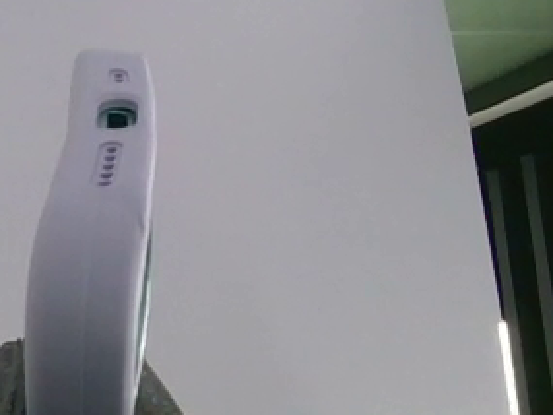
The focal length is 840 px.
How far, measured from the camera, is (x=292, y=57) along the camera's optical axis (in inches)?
37.66

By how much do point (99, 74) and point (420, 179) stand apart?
896mm

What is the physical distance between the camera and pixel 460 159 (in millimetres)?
1015

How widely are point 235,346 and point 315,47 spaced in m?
0.346

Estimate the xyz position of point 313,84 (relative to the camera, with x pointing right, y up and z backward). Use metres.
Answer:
(0.035, 0.135, -0.960)

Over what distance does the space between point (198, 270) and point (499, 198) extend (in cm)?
211.5

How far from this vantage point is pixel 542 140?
8.633 feet

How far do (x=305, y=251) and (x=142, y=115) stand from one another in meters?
0.813

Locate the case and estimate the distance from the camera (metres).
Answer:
[92,251], 0.091 metres

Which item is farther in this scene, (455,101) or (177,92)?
(455,101)

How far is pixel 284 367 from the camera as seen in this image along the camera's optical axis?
0.883m

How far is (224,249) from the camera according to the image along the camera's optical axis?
0.882m

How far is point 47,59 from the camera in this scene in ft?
2.776

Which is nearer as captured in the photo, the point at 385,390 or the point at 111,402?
the point at 111,402

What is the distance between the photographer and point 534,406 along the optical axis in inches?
108.05

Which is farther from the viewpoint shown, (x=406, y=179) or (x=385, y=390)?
(x=406, y=179)

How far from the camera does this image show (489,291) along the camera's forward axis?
99.4cm

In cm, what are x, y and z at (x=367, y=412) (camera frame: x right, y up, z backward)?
(9.2, -21.6, -90.9)
